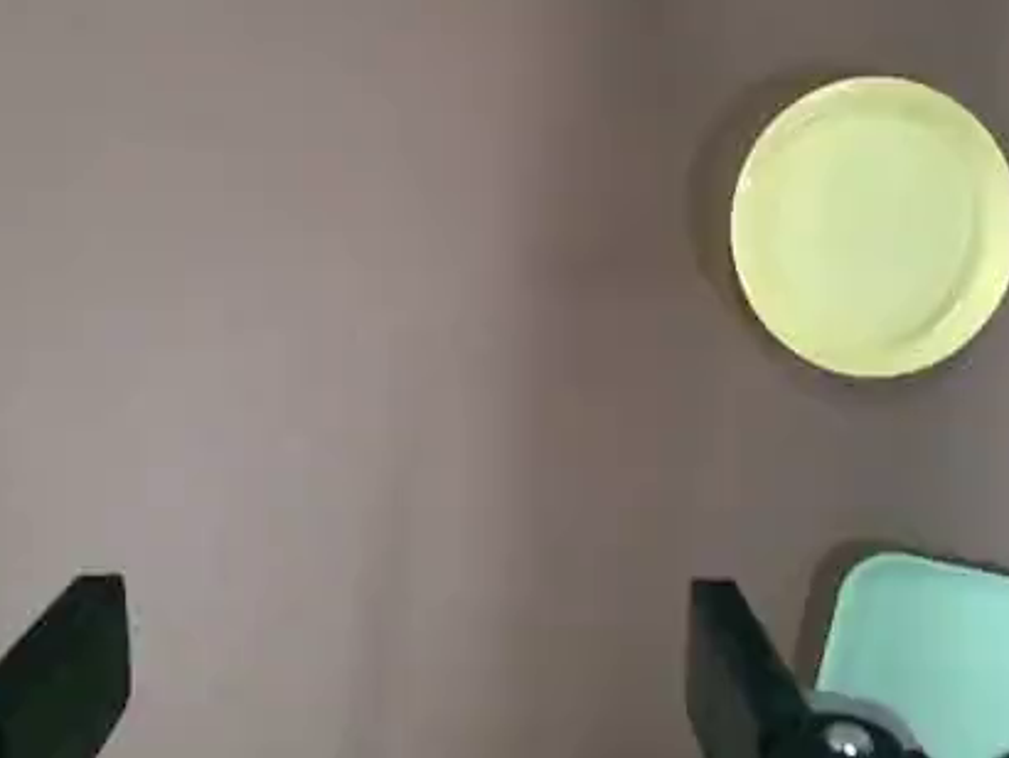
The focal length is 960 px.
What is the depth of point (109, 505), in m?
0.587
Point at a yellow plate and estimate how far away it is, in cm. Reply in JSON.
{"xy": [872, 235], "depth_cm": 60.6}
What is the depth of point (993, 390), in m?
0.617
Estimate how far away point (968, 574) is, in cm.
61.5
